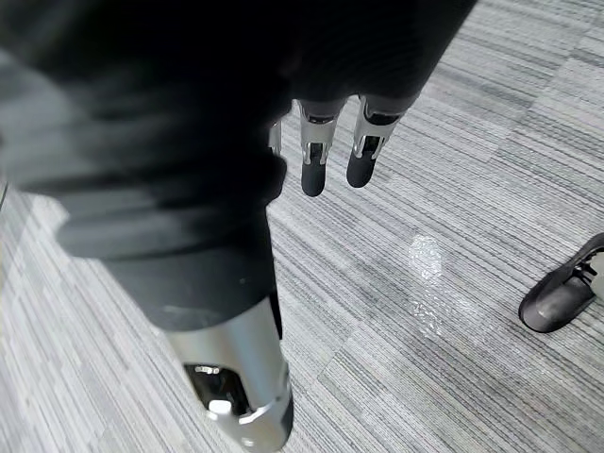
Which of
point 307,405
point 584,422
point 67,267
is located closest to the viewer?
point 584,422

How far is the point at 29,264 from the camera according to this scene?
4.291ft

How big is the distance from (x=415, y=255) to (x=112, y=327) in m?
0.941

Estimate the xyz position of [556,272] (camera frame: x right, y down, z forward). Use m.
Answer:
(0.408, 0.056, 0.446)

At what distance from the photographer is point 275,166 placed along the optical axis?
0.062 metres

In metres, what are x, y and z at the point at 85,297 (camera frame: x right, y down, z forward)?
(-0.752, 0.222, 1.039)

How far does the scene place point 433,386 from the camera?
0.501 m

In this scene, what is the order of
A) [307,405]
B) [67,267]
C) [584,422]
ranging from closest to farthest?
[584,422] → [307,405] → [67,267]

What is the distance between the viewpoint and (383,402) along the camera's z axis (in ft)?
1.727

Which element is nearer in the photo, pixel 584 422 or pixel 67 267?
pixel 584 422

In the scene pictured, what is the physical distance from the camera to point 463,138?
541 mm

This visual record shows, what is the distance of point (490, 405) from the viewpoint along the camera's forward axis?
468 millimetres

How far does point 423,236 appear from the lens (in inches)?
21.38

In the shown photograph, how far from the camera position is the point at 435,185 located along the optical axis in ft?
1.803

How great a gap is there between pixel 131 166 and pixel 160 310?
0.113 ft

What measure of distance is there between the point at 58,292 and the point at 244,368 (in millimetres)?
1437

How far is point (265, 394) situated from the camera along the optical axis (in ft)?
0.297

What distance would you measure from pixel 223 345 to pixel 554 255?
1.921ft

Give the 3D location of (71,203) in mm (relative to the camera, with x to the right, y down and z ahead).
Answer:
(-40, -6, 52)

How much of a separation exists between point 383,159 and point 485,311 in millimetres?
337

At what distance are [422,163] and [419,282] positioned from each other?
0.232 meters

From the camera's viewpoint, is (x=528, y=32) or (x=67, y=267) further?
(x=67, y=267)
